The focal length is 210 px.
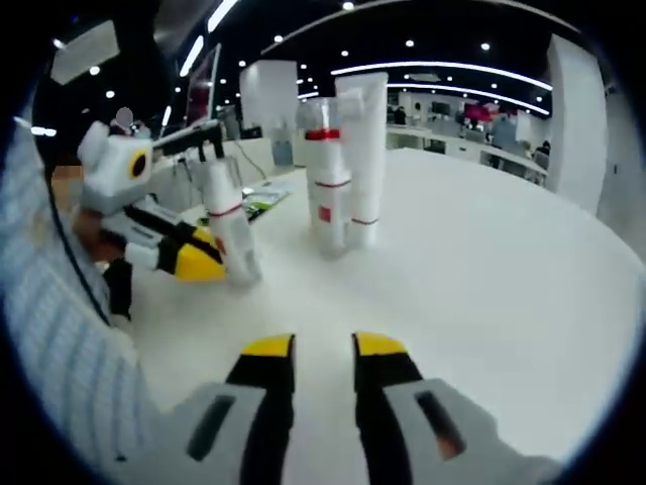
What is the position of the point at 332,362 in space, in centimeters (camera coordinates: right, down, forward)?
(0.6, 8.8, 13.5)

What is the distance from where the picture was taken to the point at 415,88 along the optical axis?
13.020ft

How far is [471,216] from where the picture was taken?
12.30 inches

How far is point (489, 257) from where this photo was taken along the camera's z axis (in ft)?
0.713

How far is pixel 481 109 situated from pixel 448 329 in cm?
470.3

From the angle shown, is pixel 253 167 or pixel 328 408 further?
pixel 253 167

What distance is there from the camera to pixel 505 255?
0.707 ft

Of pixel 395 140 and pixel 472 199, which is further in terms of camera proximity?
pixel 395 140

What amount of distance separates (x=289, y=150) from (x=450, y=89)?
421.5 centimetres

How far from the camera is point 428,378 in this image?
4.48 inches

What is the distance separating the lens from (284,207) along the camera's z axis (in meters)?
0.370

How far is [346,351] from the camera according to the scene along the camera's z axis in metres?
0.143

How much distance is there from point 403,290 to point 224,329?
0.169 meters

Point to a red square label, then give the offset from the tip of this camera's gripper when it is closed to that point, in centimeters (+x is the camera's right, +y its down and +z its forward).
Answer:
(325,206), offset (-1.0, -8.8, 7.3)

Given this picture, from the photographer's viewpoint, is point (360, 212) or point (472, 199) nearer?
point (360, 212)

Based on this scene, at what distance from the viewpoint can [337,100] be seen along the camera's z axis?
0.182m

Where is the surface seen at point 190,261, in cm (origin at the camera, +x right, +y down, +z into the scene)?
(-11.9, 1.8, 16.2)

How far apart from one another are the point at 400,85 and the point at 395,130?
3.479 metres
